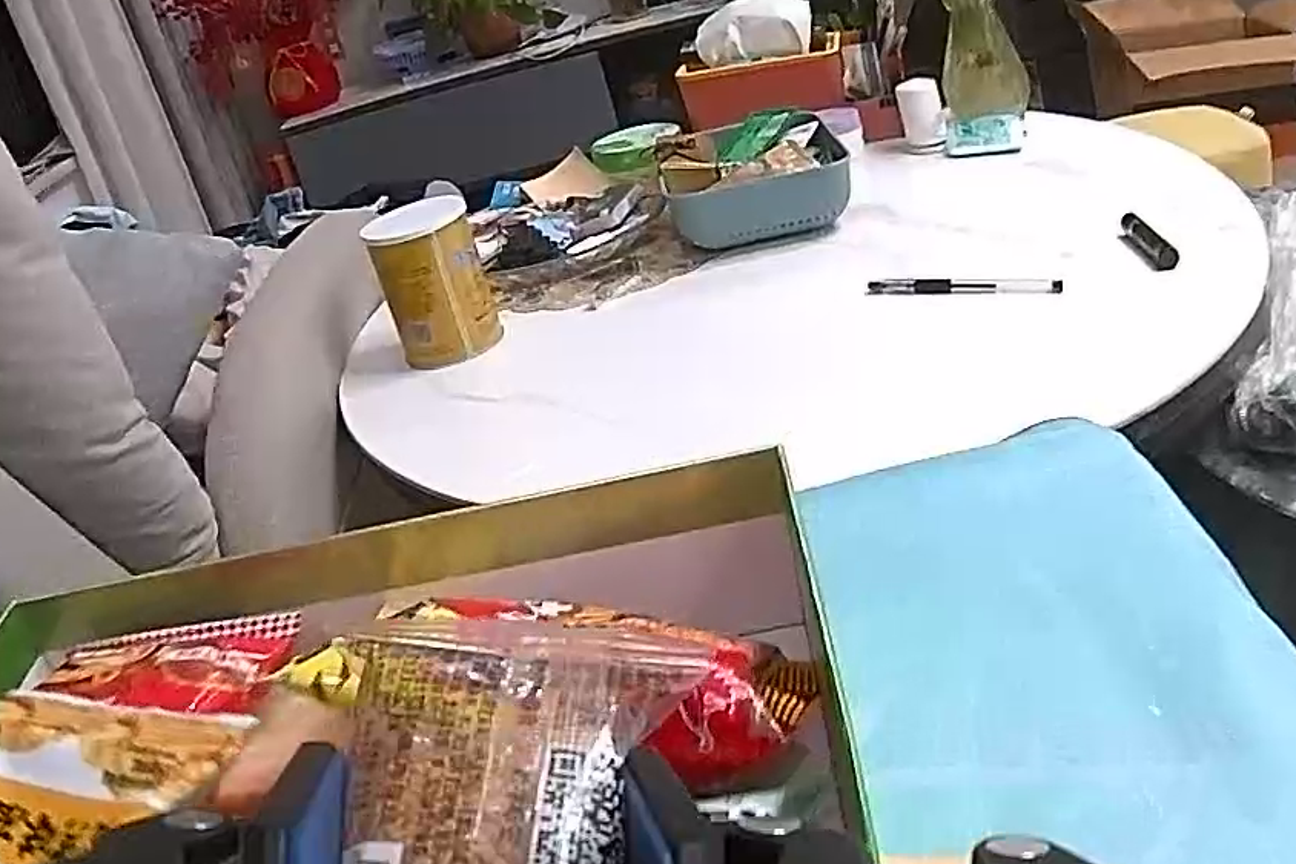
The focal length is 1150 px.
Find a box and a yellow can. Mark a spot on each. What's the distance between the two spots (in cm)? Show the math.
Box: at (1160, 49), depth: about 166.5 cm
Yellow can: at (435, 284), depth: about 86.1 cm
Difference across the image: about 139.9 cm
Depth difference = 166.5 - 86.1 = 80.4 cm
Straight-line distance = sqrt(difference across the image^2 + depth difference^2) = sqrt(139.9^2 + 80.4^2) = 161.4 cm
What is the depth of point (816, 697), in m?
0.26
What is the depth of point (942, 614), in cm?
34.2
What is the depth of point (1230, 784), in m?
0.24
